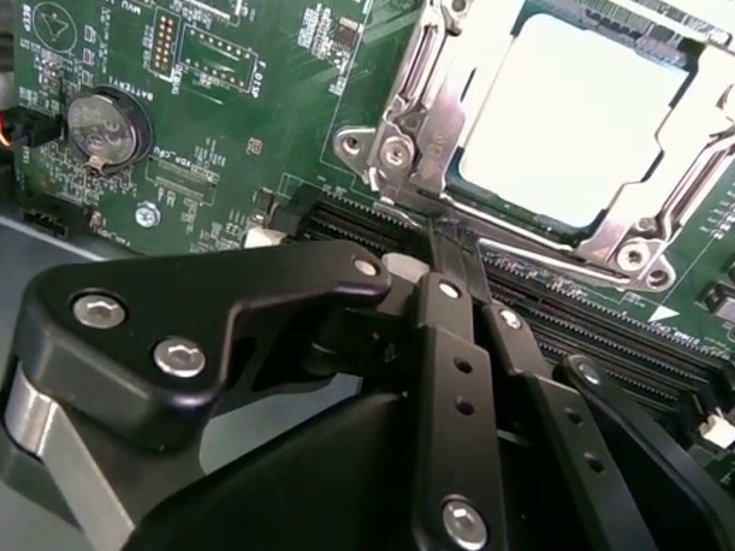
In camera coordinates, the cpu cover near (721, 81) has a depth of 122 millimeters.
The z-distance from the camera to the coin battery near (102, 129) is 159 millimeters.
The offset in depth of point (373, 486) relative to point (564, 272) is -86 millimeters.
